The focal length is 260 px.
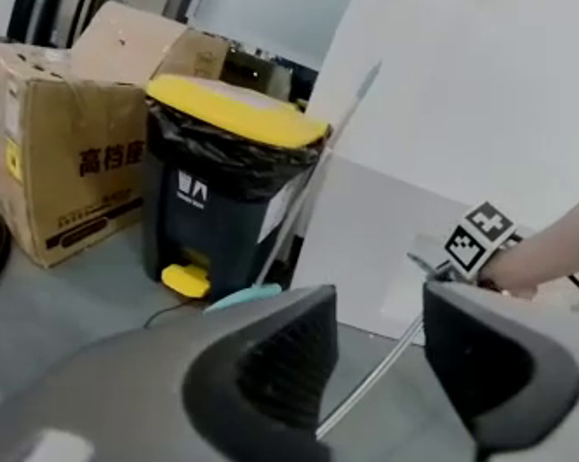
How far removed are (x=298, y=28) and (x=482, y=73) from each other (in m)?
0.860

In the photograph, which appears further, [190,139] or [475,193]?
[475,193]

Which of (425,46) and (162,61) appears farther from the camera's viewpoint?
(162,61)

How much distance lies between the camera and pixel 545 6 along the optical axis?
0.360 meters

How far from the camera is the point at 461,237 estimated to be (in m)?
0.293

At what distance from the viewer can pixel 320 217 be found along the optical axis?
720mm

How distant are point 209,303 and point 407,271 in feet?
1.831

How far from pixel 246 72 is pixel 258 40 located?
311 mm

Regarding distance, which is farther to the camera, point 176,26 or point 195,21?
point 195,21

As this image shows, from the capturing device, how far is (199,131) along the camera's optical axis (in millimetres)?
510

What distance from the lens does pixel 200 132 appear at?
51.0 centimetres

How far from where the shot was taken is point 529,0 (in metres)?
0.378

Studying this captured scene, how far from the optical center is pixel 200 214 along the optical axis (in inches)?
25.52

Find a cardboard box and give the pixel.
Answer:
(68, 155)

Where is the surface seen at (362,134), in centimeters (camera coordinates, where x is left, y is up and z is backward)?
(-21.9, 30.1, -76.7)

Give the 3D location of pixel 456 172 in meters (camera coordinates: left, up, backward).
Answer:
(-0.528, 0.171, -0.712)

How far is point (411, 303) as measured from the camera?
751 millimetres

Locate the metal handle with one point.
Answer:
[369, 381]

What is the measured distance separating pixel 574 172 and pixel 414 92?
2.234 feet
